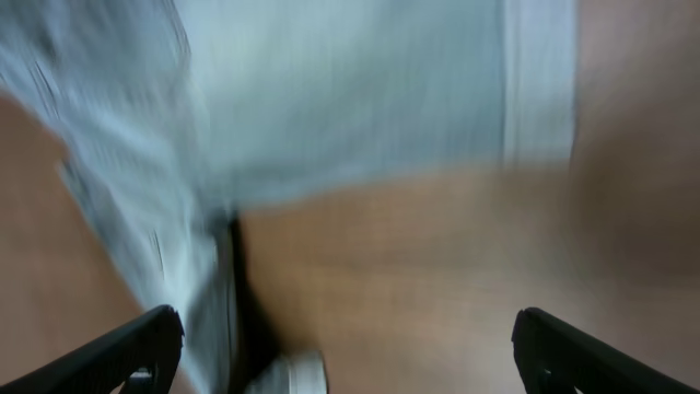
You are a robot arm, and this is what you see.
Q1. How far apart, point to point, are the spot at (636, 48) and the spot at (283, 372)? Use mm. Reply in plain English.
A1. The spot at (636, 48) and the spot at (283, 372) are 376mm apart.

Q2. Order the spot at (407, 32) and the spot at (293, 55) by distance to the camera: which is closest? Reply in plain English.
A2. Between the spot at (407, 32) and the spot at (293, 55), the one more in the foreground is the spot at (407, 32).

Q3. Which is nearer in depth, the spot at (218, 360) or the spot at (584, 343)? Reply in plain English.
A3. Of the spot at (218, 360) and the spot at (584, 343), the one in front from the camera's view is the spot at (584, 343).

